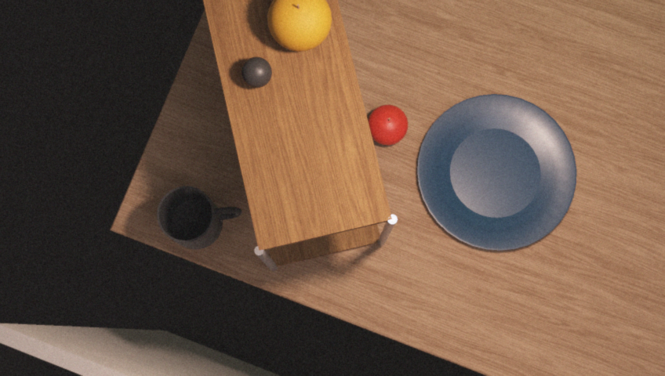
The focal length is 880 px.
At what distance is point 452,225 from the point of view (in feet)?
4.498

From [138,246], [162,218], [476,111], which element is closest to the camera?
[162,218]

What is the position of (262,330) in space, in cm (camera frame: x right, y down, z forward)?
(-17.5, 35.5, 219.2)

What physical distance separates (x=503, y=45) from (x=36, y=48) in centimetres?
138.4

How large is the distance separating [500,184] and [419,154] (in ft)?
0.450

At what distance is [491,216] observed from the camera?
138.5cm

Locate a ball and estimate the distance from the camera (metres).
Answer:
[256,72], 1.109 metres

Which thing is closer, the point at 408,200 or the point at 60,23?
the point at 408,200

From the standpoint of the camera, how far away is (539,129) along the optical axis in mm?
1400

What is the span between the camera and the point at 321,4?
1.097m

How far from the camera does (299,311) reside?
2200 millimetres

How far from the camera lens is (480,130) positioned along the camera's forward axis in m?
1.409

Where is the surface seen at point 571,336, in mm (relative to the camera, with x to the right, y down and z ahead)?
(369, 229, 1358)

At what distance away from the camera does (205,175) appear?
1.402m

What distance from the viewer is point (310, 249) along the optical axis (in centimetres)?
136.8

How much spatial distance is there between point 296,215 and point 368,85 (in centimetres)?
38.3

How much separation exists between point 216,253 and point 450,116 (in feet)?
1.407

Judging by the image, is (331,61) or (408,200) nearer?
(331,61)
